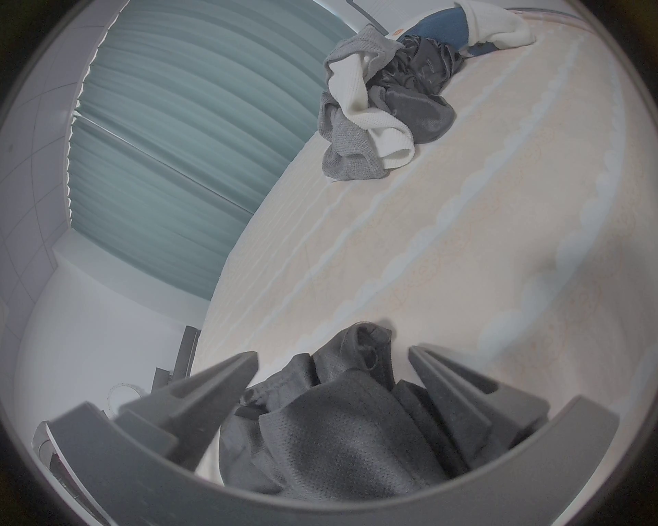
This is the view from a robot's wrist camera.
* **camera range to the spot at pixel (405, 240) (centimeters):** 12.8
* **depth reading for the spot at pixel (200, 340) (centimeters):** 81.1
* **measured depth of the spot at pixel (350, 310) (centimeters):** 14.0
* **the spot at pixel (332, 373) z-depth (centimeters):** 11.0
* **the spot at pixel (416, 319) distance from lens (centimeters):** 9.7
